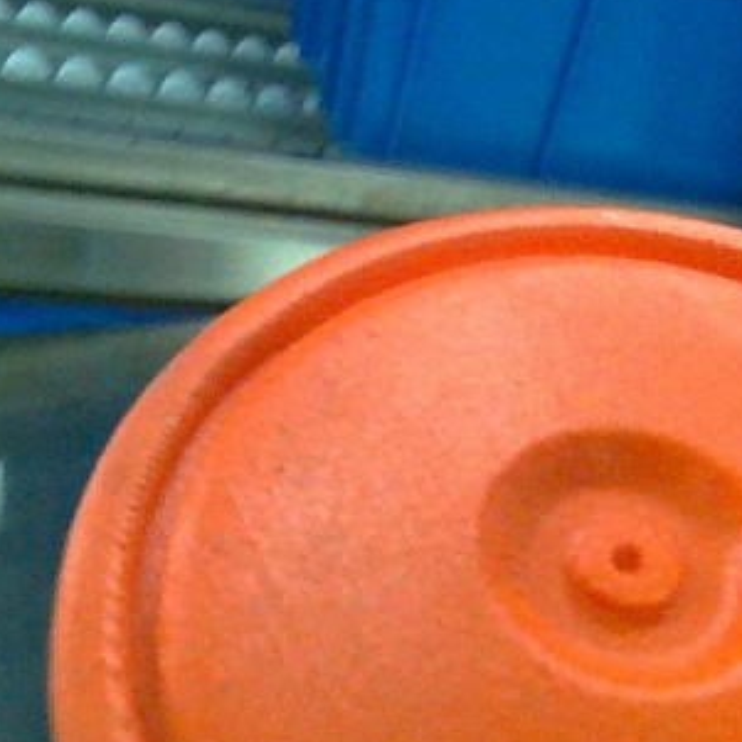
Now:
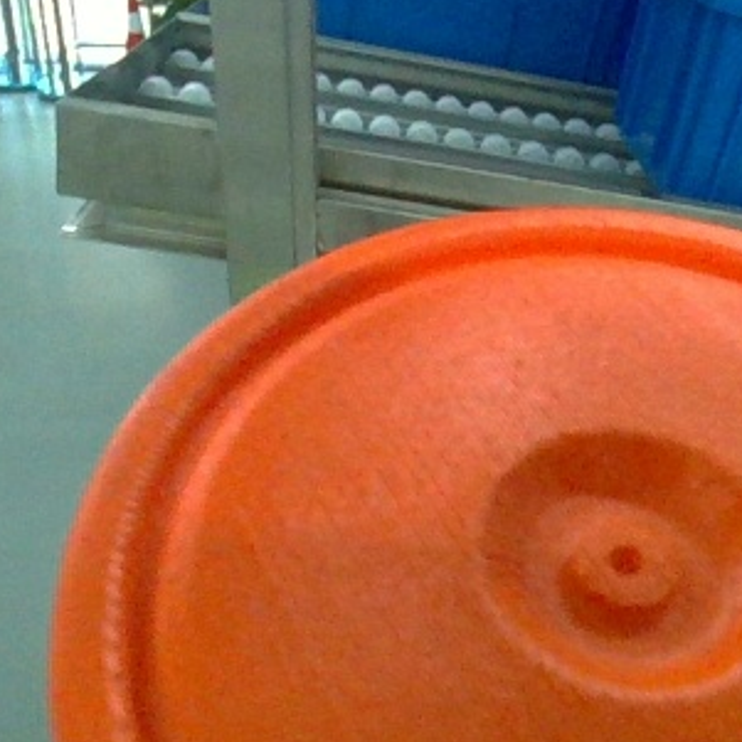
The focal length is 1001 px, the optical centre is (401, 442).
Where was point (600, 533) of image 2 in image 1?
moved
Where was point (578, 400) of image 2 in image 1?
moved
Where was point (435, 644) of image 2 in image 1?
moved
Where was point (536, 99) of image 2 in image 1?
[199, 11]
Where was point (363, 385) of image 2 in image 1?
moved
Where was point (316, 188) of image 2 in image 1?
out of view
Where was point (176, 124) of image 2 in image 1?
out of view
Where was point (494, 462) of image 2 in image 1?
moved
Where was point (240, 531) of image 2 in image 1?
moved
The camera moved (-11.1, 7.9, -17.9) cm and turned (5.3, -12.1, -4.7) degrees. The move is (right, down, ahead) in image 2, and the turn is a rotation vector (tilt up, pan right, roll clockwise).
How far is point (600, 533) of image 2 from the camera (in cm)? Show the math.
Same point in image 1: it moved, so can't triangulate
Depth by eye ≈ 7.8 cm
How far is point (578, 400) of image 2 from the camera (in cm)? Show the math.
Same point in image 1: it moved, so can't triangulate
Depth by eye ≈ 8.2 cm
